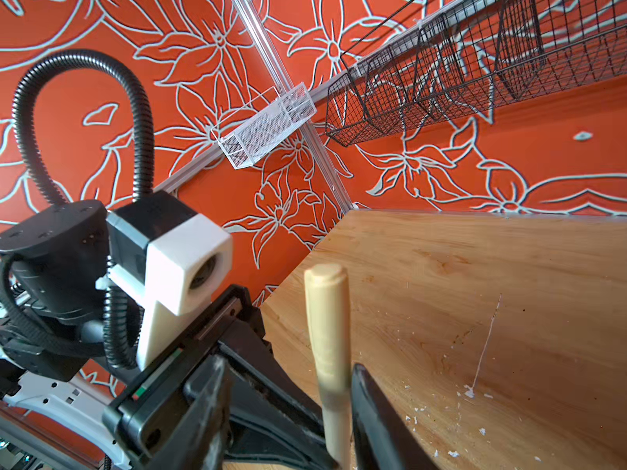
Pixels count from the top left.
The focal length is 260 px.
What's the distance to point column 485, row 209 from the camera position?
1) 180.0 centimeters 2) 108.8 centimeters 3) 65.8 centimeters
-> 3)
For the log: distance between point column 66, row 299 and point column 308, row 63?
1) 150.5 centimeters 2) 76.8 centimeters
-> 2)
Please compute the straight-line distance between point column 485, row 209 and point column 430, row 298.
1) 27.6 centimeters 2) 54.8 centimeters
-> 1)
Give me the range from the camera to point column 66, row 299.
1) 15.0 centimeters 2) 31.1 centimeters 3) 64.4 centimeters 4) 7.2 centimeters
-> 1)
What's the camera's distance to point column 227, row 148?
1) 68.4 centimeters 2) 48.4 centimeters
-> 1)
